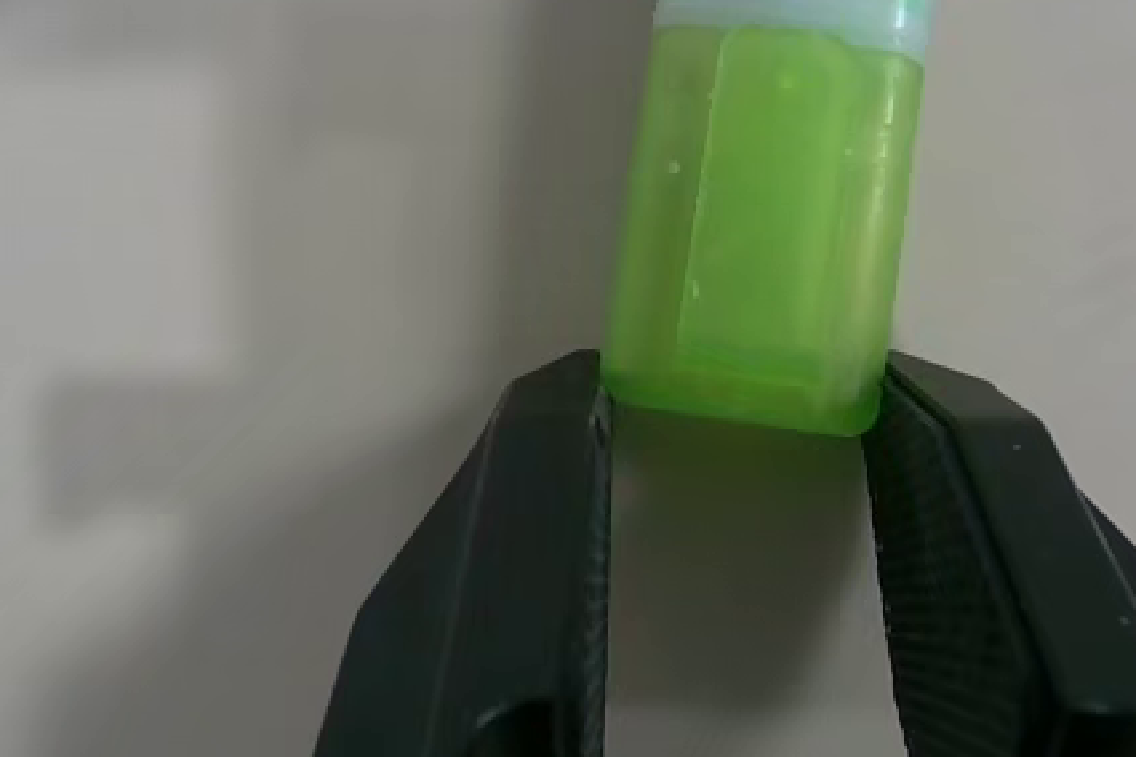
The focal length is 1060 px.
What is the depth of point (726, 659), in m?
0.093
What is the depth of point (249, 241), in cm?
10.3
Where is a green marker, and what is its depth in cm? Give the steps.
Position in the image: (785, 81)
Endpoints: (657, 13), (924, 52)
Apparent size = √((924 - 657)² + (52 - 13)²) = 270 px
Actual size ≈ 2.1 cm
Distance from the camera = focal length · actual size / apparent size = 1060 · 2.1 / 270 = 8.2 cm
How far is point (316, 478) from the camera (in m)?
0.100
